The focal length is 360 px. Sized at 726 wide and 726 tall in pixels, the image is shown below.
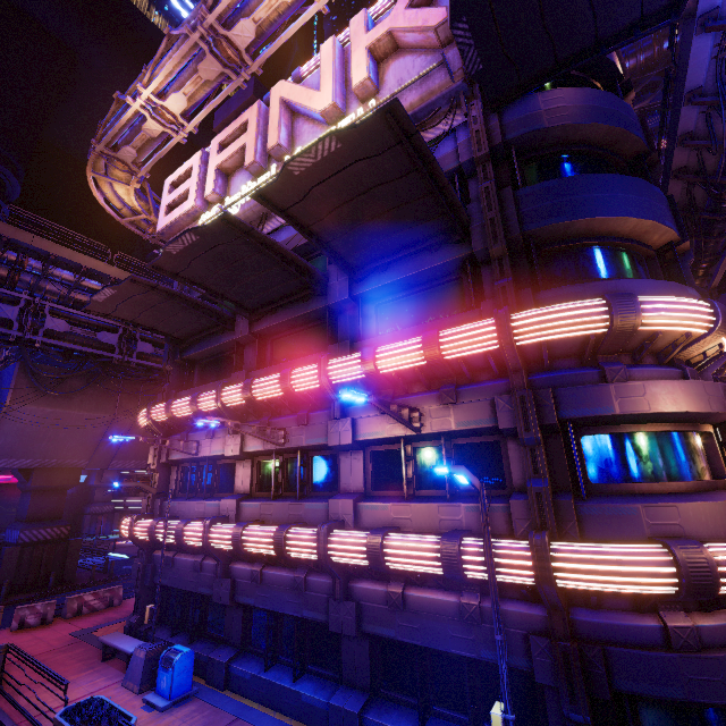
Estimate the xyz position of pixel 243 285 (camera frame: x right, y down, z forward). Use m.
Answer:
(-4.24, -2.75, 12.85)

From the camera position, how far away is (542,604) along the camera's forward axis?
23.8ft

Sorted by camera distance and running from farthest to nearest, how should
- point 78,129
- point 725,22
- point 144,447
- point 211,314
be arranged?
point 78,129 → point 144,447 → point 211,314 → point 725,22

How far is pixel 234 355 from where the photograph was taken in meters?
15.1

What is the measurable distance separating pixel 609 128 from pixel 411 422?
9533 millimetres

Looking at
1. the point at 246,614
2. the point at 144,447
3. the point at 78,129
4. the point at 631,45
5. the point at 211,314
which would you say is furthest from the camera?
the point at 78,129

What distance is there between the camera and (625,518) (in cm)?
682

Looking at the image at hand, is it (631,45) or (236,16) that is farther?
(631,45)

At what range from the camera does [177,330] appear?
53.5 feet

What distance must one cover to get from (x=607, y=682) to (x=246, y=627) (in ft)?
33.7

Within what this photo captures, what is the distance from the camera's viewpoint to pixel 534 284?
921 centimetres

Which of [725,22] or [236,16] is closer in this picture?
[725,22]

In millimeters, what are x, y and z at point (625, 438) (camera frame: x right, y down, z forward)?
(5669, 1628, 7836)

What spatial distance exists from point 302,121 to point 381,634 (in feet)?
56.1

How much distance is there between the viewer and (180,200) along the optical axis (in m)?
17.9

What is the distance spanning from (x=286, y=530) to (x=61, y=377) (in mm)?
19811

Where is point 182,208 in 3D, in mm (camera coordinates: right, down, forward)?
(-8528, -7298, 17109)

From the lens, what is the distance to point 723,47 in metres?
8.32

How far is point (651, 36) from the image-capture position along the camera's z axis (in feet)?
112

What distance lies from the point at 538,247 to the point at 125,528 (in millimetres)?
18293

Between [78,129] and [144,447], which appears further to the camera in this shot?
[78,129]

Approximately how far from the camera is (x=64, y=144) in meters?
68.4

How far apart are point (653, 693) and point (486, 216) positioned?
1012 centimetres
